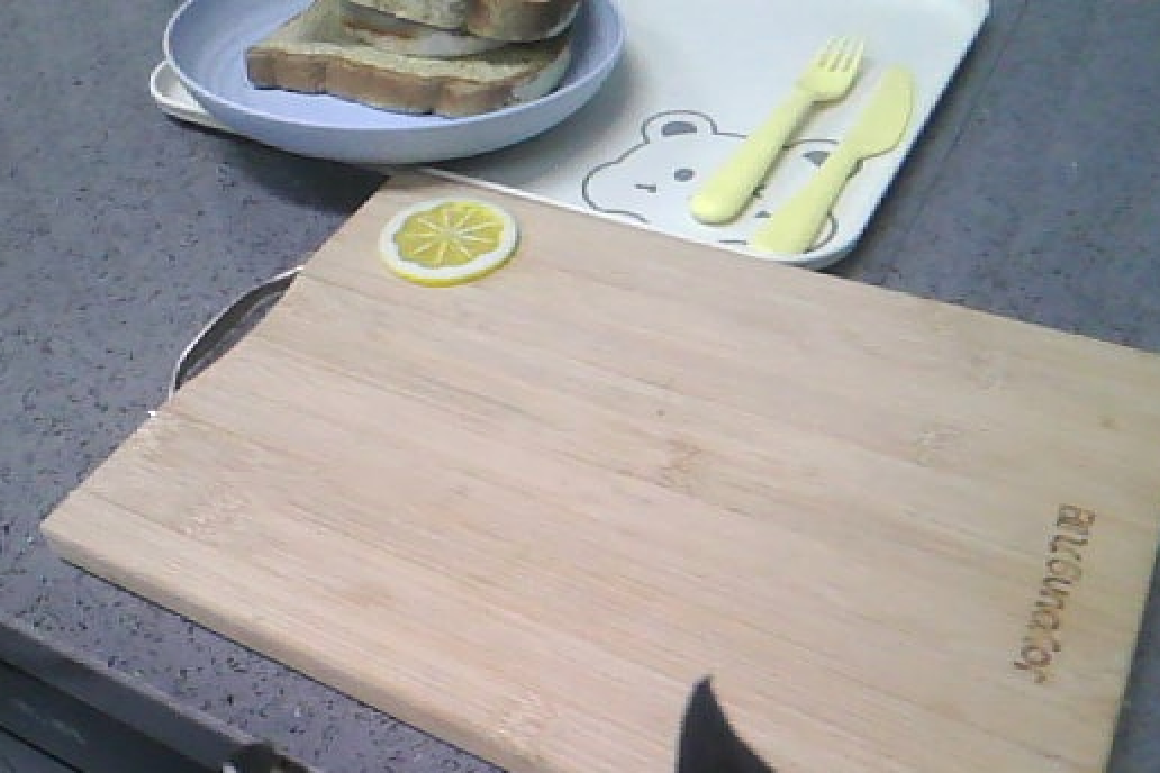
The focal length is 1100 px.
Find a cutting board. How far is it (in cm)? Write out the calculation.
Position in the image: (648, 473)
Edges: (144, 426), (1126, 671)
Size in the image = sqrt((1126 - 144)^2 + (671 - 426)^2) = 1012 px
Real size: about 32.7 cm
Depth = focal length * real size / size in the image = 1100 * 32.7 / 1012 = 35.5 cm
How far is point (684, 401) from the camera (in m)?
0.40
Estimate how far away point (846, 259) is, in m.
0.47
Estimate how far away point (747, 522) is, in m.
0.36
